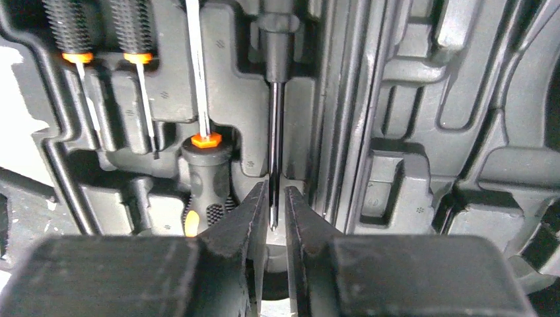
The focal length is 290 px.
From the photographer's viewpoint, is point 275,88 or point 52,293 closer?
point 52,293

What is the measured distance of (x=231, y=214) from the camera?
104 millimetres

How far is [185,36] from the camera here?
11.8 cm

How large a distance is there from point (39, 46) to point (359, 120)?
145 mm

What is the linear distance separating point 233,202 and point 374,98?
94mm

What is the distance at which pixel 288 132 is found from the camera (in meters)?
0.135

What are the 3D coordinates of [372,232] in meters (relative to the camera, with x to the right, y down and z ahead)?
(0.049, 0.039, 0.153)

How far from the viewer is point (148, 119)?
14.1 centimetres

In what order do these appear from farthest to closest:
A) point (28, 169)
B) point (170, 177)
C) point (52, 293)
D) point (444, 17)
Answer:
point (28, 169) > point (170, 177) > point (444, 17) > point (52, 293)

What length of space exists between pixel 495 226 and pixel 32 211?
30.0cm

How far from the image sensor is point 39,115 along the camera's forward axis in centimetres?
13.8

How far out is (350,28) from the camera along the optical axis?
105mm

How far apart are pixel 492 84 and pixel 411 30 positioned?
0.050 m

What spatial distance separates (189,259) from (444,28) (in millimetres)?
118

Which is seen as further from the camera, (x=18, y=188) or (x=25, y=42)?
(x=18, y=188)

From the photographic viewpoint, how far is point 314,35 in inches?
4.94

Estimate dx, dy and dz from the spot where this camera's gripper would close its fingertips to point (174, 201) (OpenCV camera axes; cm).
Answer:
(-5.8, 0.7, 1.2)

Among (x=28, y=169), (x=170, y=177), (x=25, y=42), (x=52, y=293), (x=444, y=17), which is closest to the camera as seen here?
(x=52, y=293)

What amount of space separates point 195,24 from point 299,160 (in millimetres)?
75

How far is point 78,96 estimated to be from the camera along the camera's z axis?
0.451 feet

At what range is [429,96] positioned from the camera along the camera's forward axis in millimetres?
134

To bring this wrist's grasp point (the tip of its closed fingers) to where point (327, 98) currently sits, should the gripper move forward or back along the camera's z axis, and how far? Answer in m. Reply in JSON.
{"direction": "back", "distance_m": 0.030}

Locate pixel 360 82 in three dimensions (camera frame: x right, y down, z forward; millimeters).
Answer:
(31, -31, 113)

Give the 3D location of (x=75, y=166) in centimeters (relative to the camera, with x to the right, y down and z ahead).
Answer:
(-11.6, 0.4, 15.9)

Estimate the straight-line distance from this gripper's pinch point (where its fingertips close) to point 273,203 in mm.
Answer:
6

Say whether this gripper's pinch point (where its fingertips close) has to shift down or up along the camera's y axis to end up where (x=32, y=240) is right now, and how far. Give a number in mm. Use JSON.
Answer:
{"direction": "down", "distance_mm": 47}
